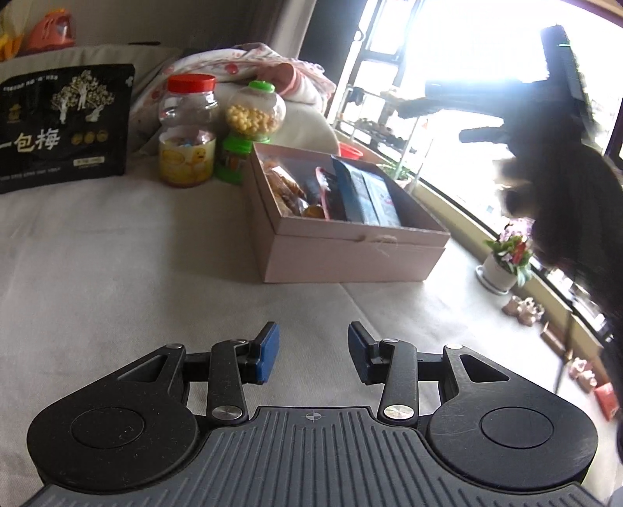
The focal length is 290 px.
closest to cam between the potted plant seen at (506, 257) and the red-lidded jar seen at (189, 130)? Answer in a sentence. Of the red-lidded jar seen at (189, 130) and the potted plant seen at (506, 257), the one nearer the lens is the red-lidded jar.
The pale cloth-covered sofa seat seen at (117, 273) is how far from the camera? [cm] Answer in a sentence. The distance between the lens and the pale cloth-covered sofa seat seen at (117, 273) is 21.5 centimeters.
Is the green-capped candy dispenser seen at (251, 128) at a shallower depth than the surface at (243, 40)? yep
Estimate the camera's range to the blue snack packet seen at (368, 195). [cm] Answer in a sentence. The z-distance from the camera to the blue snack packet seen at (368, 195) is 33.2 centimeters.
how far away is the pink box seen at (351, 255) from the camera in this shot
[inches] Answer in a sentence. The distance between the lens and the pink box seen at (351, 255) is 10.6 inches.
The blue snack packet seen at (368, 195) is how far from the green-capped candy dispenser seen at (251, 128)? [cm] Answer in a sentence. The vector from the green-capped candy dispenser seen at (251, 128) to the blue snack packet seen at (368, 195) has a length of 18.2 centimeters.
